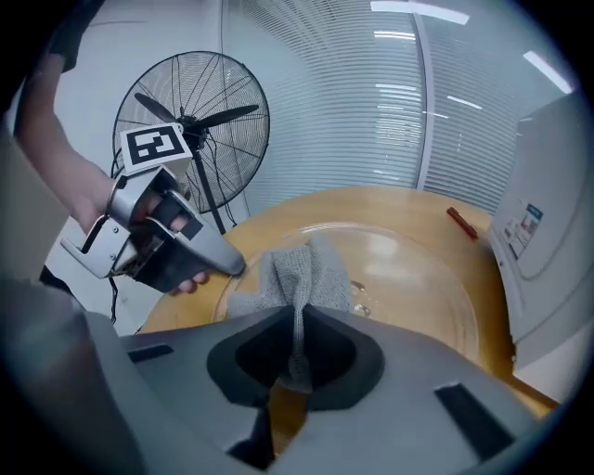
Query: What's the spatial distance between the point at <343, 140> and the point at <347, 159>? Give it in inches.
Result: 3.5 inches.
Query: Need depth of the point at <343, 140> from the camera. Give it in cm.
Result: 55.5 centimetres.
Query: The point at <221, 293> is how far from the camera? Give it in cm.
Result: 13.0 centimetres.
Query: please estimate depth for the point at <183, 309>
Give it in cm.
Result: 11.5 centimetres.
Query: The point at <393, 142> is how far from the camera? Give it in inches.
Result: 18.3 inches.
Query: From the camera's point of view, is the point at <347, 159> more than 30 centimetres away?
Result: Yes.
